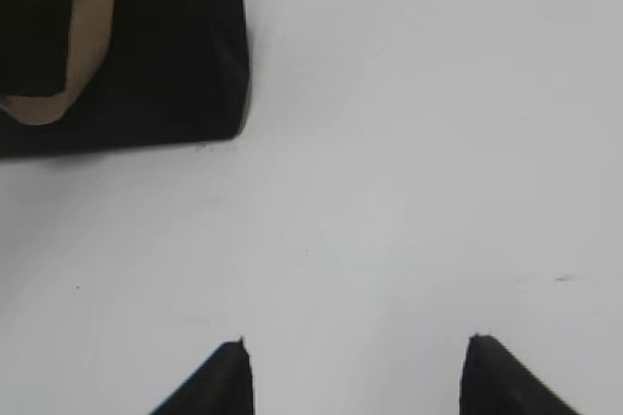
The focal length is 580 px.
66 cm forward along the gripper axis — would that still leave it short of the bag @ <43, 47>?
A: Yes
B: No
Answer: B
Figure out whether the bag @ <43, 47> lies left or right of the hand.
A: left
B: right
Answer: A
What vertical jog, in the gripper's own frame, puts the fingertips in line with the bag @ <43, 47>?
A: down by 4.2 cm
B: up by 4.2 cm
Answer: B
